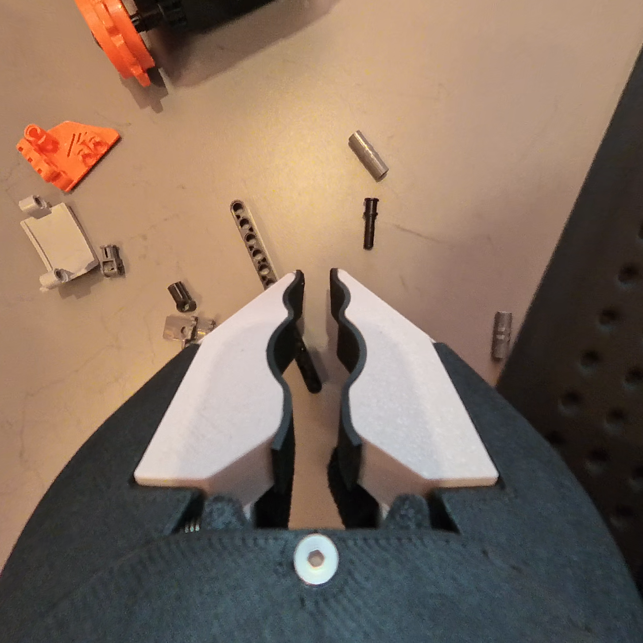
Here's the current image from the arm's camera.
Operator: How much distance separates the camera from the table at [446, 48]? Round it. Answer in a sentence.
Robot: In this image, the depth of the table at [446, 48] is roughly 17 centimeters.
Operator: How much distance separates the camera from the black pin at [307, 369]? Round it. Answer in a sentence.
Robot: In this image, the depth of the black pin at [307, 369] is roughly 18 centimeters.
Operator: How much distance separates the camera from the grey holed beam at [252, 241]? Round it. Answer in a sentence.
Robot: In this image, the depth of the grey holed beam at [252, 241] is roughly 17 centimeters.
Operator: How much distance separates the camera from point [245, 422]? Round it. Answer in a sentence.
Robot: In this image, the depth of point [245, 422] is roughly 7 centimeters.
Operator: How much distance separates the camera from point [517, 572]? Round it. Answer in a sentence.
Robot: In this image, the depth of point [517, 572] is roughly 5 centimeters.
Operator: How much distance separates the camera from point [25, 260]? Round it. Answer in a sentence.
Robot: In this image, the depth of point [25, 260] is roughly 17 centimeters.
